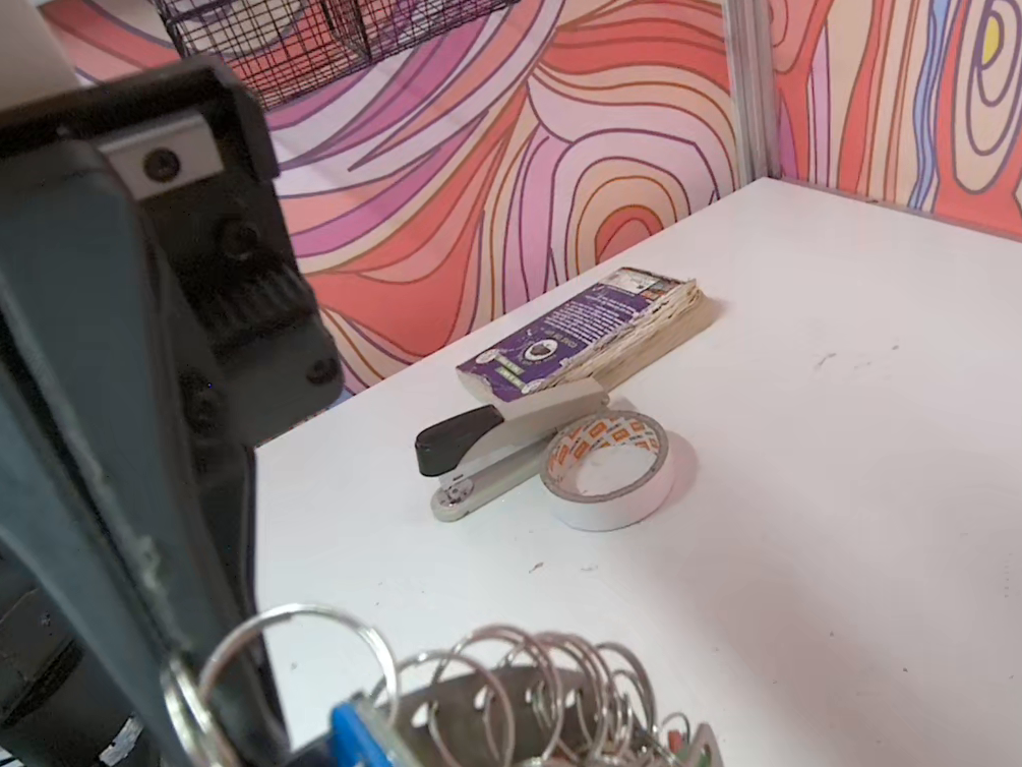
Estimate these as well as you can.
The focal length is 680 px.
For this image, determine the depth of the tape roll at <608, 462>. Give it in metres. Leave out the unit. 0.473
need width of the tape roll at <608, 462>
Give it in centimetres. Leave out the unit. 8.7
